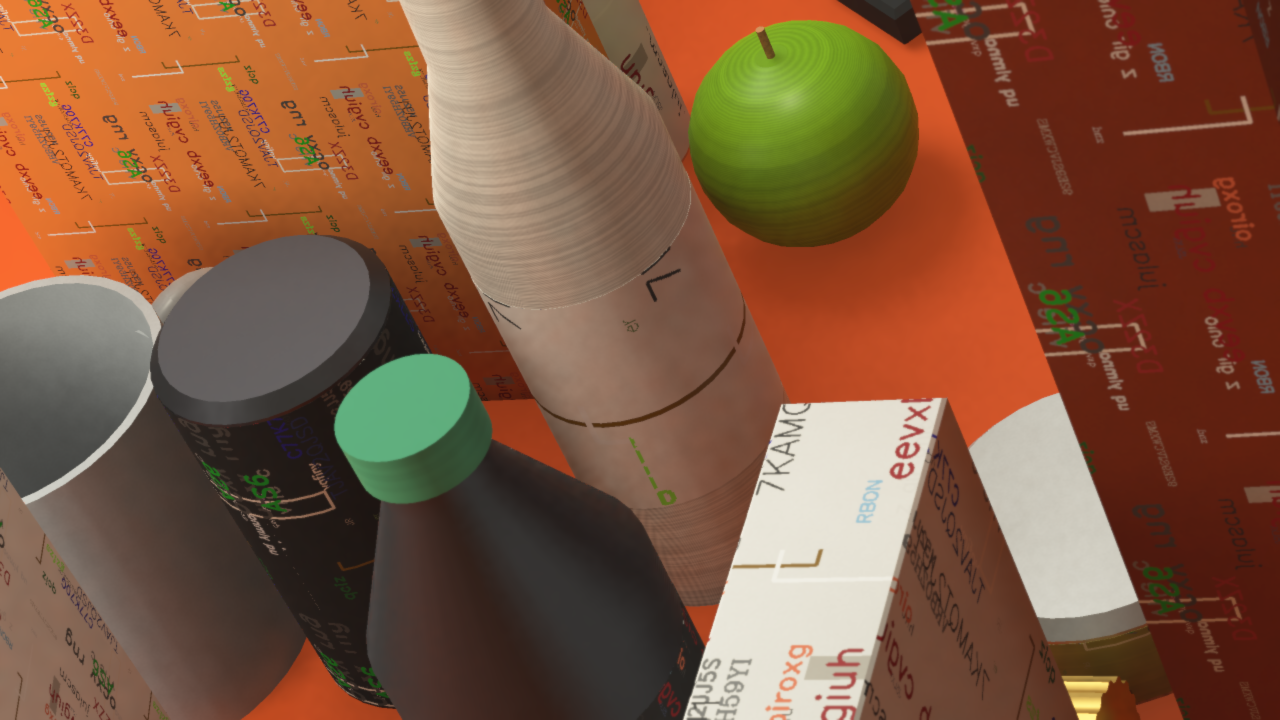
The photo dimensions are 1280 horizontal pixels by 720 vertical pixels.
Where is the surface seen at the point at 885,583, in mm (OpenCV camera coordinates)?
(47, 43, 706)

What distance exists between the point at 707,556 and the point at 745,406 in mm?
46

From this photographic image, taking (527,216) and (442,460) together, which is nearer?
(442,460)

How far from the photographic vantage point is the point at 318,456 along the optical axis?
2.980 feet

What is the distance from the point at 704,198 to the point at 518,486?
0.34 metres

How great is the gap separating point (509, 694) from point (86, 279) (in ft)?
0.89

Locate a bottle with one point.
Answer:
[504, 569]

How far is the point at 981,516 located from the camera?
2.468 ft

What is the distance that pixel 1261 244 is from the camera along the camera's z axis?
65.8cm

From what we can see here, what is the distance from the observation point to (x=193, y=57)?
0.98m

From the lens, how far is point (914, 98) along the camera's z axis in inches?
42.74

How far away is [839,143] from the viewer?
3.320ft

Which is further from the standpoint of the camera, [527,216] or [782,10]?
[782,10]

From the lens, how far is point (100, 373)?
3.332 ft

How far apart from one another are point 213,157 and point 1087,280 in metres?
0.39

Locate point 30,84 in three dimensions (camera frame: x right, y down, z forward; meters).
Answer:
(-0.168, -0.076, 1.003)

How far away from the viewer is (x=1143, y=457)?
0.71 meters
